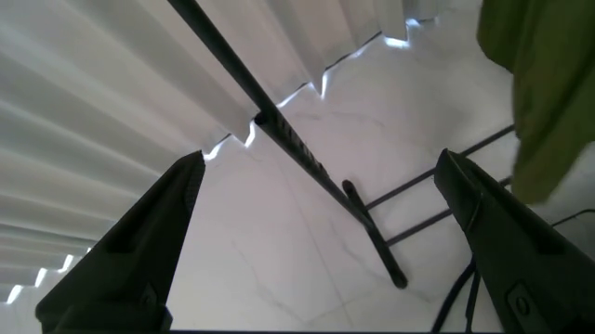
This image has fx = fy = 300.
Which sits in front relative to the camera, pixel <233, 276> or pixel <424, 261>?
pixel <424, 261>

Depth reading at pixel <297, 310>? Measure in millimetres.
1049 mm

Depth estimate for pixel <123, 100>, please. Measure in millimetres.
1094 mm

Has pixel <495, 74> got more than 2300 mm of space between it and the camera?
no

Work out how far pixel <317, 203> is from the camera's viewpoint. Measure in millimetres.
1177 mm

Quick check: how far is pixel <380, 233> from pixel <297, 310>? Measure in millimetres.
396 mm

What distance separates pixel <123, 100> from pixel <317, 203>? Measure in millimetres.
816 mm

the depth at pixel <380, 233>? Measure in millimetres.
1032 mm

